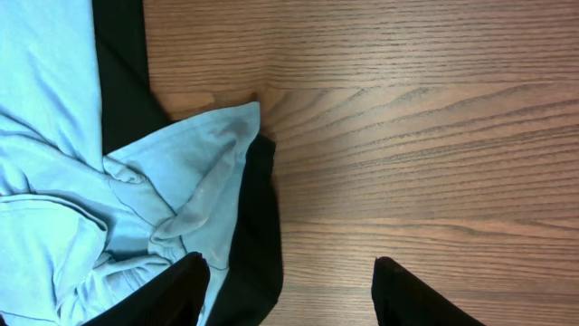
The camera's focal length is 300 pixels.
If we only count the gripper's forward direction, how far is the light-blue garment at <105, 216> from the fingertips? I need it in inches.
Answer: 6.2 inches ahead.
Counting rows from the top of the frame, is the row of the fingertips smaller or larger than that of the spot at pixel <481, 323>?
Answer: The row number is smaller for the fingertips.
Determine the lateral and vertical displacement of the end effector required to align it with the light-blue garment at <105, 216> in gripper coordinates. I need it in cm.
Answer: You'd move 17.7 centimeters to the left and 9.6 centimeters down.
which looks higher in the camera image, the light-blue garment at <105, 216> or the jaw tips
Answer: In the camera image, the light-blue garment at <105, 216> appears higher than the jaw tips.
